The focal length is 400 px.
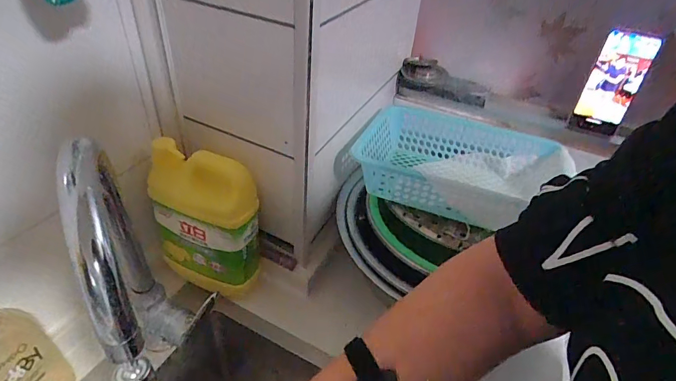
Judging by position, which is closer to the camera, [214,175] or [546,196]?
[546,196]

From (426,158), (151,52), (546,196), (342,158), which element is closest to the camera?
(546,196)

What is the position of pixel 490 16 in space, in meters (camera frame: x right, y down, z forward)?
(0.279, -0.316, 0.723)

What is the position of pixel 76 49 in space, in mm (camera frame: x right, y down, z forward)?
(-286, -154, 433)

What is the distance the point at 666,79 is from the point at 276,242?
2.042 feet

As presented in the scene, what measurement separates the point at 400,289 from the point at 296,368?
0.184 meters

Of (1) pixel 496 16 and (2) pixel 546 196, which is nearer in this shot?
(2) pixel 546 196

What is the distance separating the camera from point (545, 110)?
2.243ft

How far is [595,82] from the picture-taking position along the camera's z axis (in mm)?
612

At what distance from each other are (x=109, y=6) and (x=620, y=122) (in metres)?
0.722

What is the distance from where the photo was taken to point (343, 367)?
13.73 inches

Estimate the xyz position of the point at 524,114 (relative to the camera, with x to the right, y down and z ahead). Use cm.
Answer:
(32.4, -13.2, 68.8)

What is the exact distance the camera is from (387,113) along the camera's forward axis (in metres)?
0.646

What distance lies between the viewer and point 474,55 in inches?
31.95

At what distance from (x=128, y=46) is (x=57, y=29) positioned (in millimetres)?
68

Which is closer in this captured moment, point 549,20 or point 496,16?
point 549,20

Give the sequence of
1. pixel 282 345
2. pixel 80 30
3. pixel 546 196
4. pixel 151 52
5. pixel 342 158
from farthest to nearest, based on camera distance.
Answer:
pixel 342 158
pixel 282 345
pixel 151 52
pixel 80 30
pixel 546 196

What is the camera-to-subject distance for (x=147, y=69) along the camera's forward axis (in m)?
0.486

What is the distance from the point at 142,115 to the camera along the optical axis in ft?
1.662

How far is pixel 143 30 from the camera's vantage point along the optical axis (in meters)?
0.463

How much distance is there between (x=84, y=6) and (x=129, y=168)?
0.665 ft

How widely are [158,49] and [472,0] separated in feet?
1.710

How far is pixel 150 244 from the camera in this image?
586 millimetres
